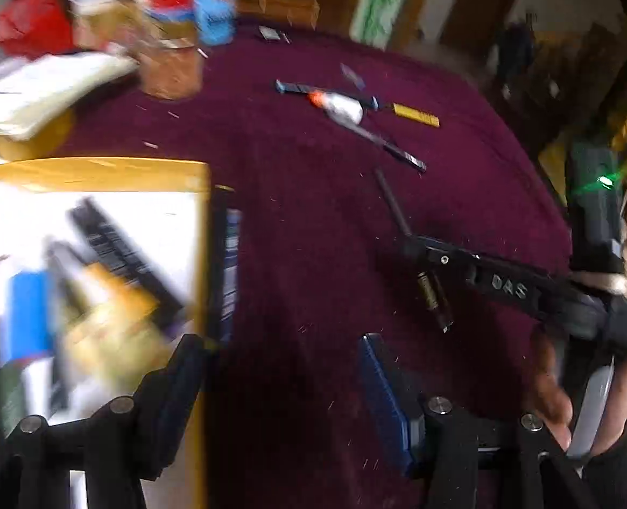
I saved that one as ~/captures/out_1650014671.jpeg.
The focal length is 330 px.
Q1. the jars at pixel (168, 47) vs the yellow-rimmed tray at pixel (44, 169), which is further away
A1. the jars

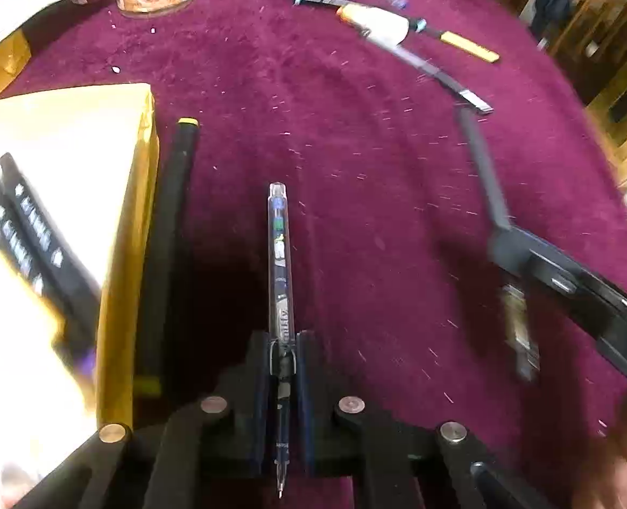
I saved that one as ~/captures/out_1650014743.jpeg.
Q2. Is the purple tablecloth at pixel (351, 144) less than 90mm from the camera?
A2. no

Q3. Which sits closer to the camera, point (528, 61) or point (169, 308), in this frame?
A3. point (169, 308)

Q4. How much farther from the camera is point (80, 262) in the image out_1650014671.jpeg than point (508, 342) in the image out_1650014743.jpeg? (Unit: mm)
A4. 39mm

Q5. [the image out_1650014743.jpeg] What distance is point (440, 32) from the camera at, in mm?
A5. around 319mm

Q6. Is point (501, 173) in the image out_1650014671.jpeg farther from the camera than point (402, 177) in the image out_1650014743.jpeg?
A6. yes

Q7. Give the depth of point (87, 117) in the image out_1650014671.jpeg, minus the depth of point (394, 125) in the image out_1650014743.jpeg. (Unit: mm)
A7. 95mm

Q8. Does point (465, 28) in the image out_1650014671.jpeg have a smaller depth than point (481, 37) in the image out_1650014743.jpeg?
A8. no

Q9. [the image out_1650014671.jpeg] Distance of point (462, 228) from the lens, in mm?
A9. around 354mm

